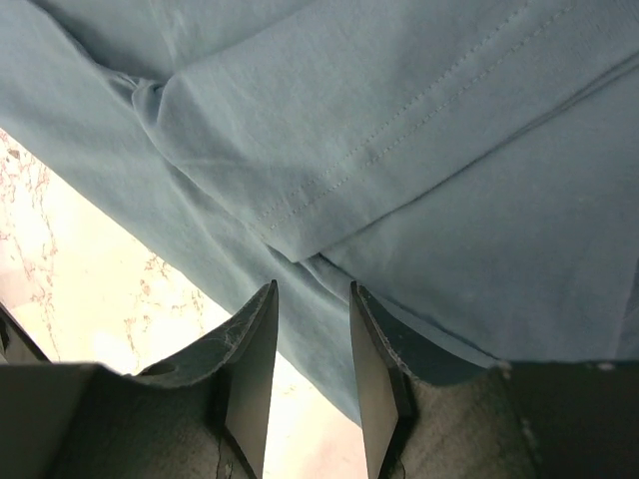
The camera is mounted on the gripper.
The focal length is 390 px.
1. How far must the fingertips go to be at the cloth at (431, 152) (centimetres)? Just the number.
6.7
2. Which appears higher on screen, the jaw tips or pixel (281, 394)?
the jaw tips
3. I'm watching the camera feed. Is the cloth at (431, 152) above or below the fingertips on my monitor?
above
